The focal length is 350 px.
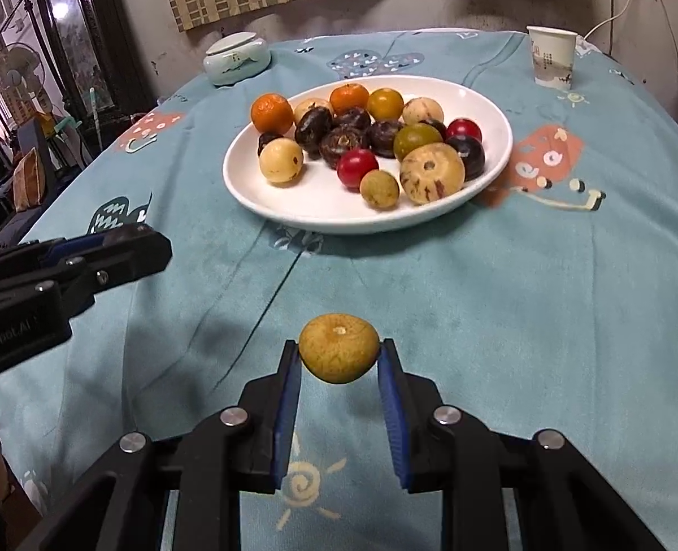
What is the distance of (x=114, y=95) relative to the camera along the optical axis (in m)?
1.26

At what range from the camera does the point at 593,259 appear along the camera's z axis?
0.18m

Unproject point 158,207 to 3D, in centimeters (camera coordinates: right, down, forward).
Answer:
(-18.6, -6.8, 31.8)

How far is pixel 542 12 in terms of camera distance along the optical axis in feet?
2.36

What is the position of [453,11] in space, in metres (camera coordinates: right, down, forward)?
(0.375, -0.858, 0.844)

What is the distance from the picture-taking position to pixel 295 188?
11.28 inches

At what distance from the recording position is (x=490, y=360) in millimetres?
165

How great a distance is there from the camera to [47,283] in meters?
0.08

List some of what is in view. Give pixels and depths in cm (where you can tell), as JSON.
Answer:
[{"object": "plate", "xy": [313, 213]}, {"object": "yellow-brown fruit", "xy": [339, 354], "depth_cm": 10.7}, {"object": "dark cabinet", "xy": [81, 18]}]

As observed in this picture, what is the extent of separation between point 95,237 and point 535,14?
125.1 centimetres

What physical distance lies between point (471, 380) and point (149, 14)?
184.3cm

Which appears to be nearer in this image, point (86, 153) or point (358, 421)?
point (358, 421)

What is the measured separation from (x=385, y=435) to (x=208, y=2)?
1434 mm

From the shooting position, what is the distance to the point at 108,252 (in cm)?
11.9

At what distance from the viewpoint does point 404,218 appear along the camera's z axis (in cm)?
20.1

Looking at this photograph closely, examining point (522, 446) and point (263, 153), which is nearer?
point (522, 446)

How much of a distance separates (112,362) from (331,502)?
18.2cm

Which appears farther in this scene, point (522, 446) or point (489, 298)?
point (489, 298)
